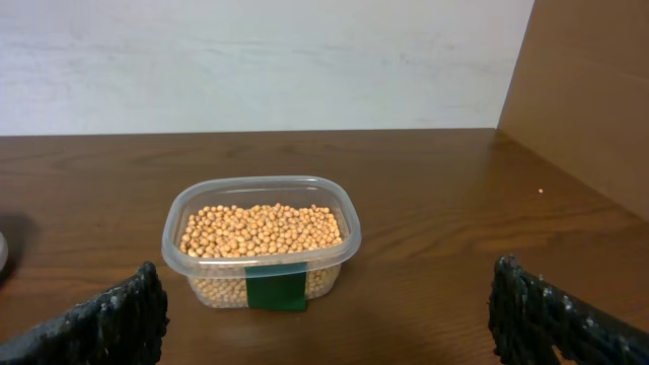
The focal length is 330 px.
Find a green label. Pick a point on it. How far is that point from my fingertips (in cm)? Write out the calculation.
Where the fingertips would meet: pixel (320, 301), depth ≈ 9.5 cm
Green label: pixel (276, 292), depth ≈ 26.1 cm
Forward = object depth - fingertip depth = 26.1 - 9.5 = 16.6 cm
Right of the fingertips ≈ -3.6 cm
Down from the fingertips ≈ 5.4 cm
Total distance = sqrt(forward^2 + right^2 + down^2) = sqrt(16.6^2 + (-3.6)^2 + 5.4^2) = 17.8 cm
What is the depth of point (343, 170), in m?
0.50
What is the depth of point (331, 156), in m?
0.54
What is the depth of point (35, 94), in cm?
50.7
